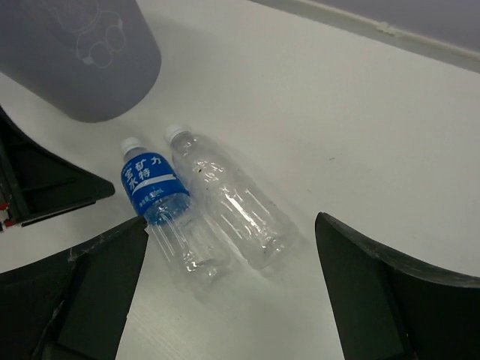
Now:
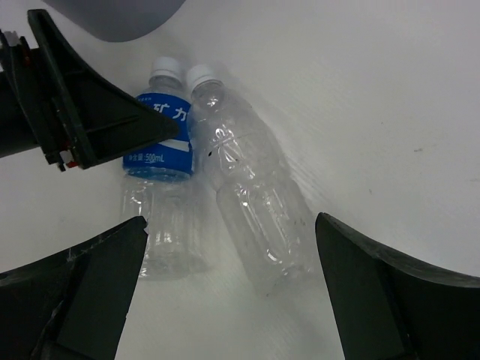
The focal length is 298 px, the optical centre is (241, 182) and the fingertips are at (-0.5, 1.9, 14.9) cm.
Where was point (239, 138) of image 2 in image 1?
[212, 162]
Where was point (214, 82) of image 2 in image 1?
[184, 133]
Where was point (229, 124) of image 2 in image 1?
[203, 156]
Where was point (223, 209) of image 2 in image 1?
[213, 211]
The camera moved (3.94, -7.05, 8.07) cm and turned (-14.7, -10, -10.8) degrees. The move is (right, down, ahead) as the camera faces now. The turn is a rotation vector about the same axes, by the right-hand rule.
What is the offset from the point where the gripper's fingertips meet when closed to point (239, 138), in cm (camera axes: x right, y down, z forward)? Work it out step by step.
Same point in image 1: (212, 162)
Lens distortion: small
Corrected for the turn = (212, 162) rotated by (14.7, 10, 10.8) degrees = (276, 82)
Disparity in y = 82 - 138 = -56 px
Pixels from centre = 82 - 182 = -100 px
Depth = (focal length · move down - pixels from centre · move ahead) / disparity = (298 · (-7.05) - (-100) · 8.07) / (-56) = (-2100.9 - (-807)) / (-56) = -1293.9 / (-56) = 23.1 cm
Right of the camera = (x - centre x) · depth / focal length = (239 - 241) · 23.1 / 298 = -0.2 cm
Down from the camera = (y - centre y) · depth / focal length = (138 - 182) · 23.1 / 298 = -3.4 cm
From the fingertips = (right, down, depth) - fingertips = (-0.2, -3.4, 23.1) - (-0.5, 1.9, 14.9) = (0.3, -5.3, 8.2) cm
Between the fingers? no
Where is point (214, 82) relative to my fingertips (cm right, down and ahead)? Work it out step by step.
Same point in image 1: (184, 133)
Lens distortion: small
Corrected for the turn = (184, 133) rotated by (14.7, 10, 10.8) degrees = (253, 45)
Disparity in x = 253 - 214 = 39 px
Pixels from centre = 253 - 241 = 12 px
Depth = (focal length · move right - pixels from centre · move ahead) / disparity = (298 · 3.94 - 12 · 8.07) / 39 = (1174.12 - 96.84) / 39 = 1077.28 / 39 = 27.6 cm
Right of the camera = (x - centre x) · depth / focal length = (214 - 241) · 27.6 / 298 = -2.5 cm
Down from the camera = (y - centre y) · depth / focal length = (82 - 182) · 27.6 / 298 = -9.3 cm
From the fingertips = (right, down, depth) - fingertips = (-2.5, -9.3, 27.6) - (-0.5, 1.9, 14.9) = (-2.0, -11.2, 12.7) cm
Between the fingers? no
